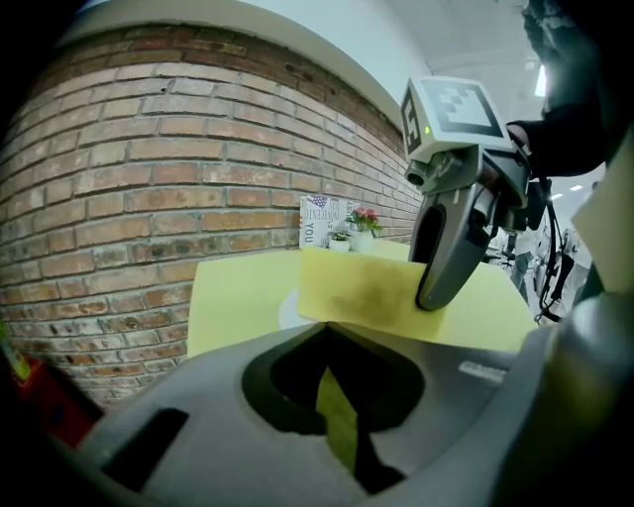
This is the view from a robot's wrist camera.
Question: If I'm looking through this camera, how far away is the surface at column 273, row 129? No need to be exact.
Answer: 35cm

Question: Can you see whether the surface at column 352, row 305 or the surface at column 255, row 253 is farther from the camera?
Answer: The surface at column 255, row 253

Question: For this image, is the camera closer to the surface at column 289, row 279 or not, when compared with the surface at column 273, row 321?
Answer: Nope

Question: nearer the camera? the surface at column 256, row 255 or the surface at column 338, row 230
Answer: The surface at column 256, row 255

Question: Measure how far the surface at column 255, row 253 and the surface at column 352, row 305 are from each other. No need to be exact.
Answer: 35cm

